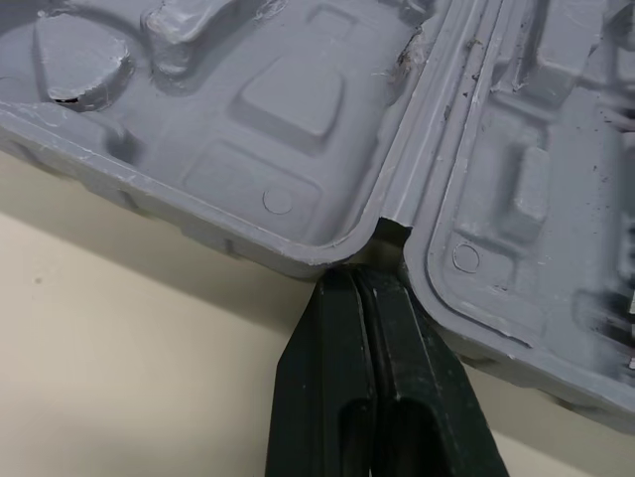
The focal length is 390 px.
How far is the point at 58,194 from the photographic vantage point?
0.099 metres

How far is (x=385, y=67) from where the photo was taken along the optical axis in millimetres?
126

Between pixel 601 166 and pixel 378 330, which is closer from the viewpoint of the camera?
pixel 378 330

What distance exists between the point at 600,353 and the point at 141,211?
4.71 inches

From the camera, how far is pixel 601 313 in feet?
0.334

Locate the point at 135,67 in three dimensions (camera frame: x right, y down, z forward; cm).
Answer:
(-5.3, -5.0, 11.1)

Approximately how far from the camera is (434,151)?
3.92 inches

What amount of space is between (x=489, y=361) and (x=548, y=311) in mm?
28

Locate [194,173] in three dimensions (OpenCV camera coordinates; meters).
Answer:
(-0.032, -0.018, 0.100)

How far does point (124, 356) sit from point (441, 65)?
0.375 feet

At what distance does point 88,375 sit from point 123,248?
0.098 ft

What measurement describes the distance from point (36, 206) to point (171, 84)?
4.8 centimetres

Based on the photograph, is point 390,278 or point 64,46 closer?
point 390,278

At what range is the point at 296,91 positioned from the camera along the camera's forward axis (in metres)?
0.115

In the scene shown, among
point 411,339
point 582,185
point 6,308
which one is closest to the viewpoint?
point 411,339

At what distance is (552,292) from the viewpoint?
102mm

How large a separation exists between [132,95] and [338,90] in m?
0.059

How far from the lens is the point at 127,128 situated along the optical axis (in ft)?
0.338

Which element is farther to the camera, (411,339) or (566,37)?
(566,37)

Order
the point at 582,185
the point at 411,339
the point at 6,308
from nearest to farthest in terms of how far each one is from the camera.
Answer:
the point at 411,339 → the point at 6,308 → the point at 582,185

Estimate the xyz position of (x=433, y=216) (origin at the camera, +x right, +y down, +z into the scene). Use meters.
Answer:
(0.026, -0.006, 0.089)

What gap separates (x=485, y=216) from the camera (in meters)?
0.105

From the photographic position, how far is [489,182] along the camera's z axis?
11.0cm
